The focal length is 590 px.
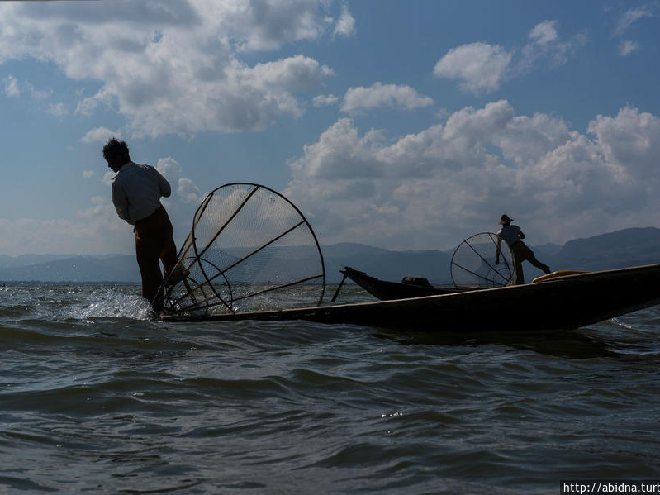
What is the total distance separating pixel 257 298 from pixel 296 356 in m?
2.95

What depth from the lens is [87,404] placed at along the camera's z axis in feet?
9.95

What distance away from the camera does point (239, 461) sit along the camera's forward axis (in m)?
2.22

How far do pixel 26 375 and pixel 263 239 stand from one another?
401 cm

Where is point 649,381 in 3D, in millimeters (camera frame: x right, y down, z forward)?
(2068, 866, 3806)

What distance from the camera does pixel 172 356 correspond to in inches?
178

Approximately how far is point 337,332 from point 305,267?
1686 mm

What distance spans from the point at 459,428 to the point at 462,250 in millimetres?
13890

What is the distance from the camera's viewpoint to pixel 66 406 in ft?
9.83

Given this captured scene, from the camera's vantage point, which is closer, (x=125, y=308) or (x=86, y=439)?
(x=86, y=439)

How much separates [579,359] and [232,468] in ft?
11.3

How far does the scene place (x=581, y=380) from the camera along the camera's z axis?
3.82 meters

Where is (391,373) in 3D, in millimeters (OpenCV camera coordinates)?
(419, 849, 3973)

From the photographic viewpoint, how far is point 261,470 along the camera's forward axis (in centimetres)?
213

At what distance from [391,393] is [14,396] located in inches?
81.7

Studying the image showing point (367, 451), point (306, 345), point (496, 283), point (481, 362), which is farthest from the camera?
point (496, 283)

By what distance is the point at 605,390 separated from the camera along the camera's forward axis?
3.50m

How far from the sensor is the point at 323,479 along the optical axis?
2.03 meters

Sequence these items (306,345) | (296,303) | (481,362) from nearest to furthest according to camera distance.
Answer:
(481,362)
(306,345)
(296,303)

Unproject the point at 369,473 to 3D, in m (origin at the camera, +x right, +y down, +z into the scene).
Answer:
(0.14, 0.80, 2.09)

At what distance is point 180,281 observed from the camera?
22.5 feet

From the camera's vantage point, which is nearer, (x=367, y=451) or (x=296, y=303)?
(x=367, y=451)

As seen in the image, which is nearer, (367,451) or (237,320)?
(367,451)
